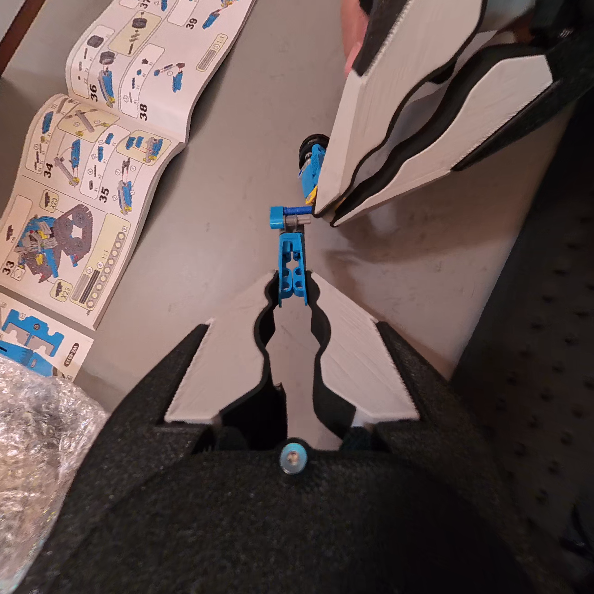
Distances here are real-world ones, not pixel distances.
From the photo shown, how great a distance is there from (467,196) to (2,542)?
41.7cm

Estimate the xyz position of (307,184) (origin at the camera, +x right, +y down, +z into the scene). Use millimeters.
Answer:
(7, -75, 165)

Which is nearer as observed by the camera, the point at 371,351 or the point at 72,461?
the point at 371,351

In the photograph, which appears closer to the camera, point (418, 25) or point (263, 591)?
point (263, 591)

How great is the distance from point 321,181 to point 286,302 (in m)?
0.107

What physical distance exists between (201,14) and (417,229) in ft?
0.936

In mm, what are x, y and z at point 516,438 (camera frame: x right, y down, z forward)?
(153, 98, 173)

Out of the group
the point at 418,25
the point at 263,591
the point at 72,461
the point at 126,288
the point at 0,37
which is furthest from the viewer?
the point at 0,37

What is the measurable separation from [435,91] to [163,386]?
29.9cm

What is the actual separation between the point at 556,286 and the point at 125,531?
0.261 m

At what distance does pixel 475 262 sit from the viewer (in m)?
0.205

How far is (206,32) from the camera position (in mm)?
232

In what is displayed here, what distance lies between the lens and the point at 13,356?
0.723 ft

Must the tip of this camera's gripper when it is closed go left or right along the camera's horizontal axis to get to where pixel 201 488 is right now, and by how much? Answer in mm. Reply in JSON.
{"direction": "left", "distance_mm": 18}

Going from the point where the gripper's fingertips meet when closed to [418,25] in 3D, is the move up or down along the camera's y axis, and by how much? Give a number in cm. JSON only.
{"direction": "up", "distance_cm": 7.7}

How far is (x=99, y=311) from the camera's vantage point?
218mm

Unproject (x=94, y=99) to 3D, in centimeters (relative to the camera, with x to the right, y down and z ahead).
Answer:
(-18.9, -18.4, 23.2)

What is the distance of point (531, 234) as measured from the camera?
0.194 m

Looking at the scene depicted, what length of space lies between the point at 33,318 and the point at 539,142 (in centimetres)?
46.3

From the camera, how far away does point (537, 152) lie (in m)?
0.209

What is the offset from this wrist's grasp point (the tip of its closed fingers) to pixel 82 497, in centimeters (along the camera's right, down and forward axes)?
(-4.2, 5.4, -10.4)

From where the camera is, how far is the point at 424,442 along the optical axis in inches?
2.29

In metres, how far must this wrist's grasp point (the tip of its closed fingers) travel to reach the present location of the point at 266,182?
0.115

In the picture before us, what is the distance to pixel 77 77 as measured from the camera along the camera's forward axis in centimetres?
22.7

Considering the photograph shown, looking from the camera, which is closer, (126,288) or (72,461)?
(72,461)

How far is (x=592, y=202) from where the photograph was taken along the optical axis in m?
0.183

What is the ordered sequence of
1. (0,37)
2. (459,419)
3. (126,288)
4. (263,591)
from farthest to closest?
(0,37), (126,288), (459,419), (263,591)
